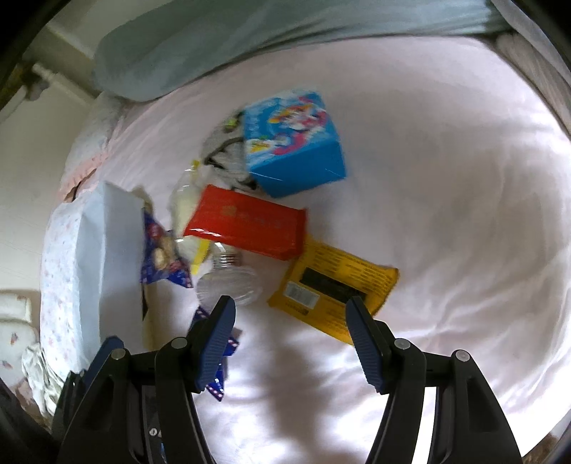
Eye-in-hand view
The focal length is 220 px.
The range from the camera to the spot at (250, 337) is 0.207 metres.
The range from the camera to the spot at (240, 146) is 0.218 metres.
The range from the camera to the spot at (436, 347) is 0.147 metres.
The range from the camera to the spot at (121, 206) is 0.228 metres.
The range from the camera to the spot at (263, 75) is 0.304 metres.
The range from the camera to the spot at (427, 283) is 0.164 metres.
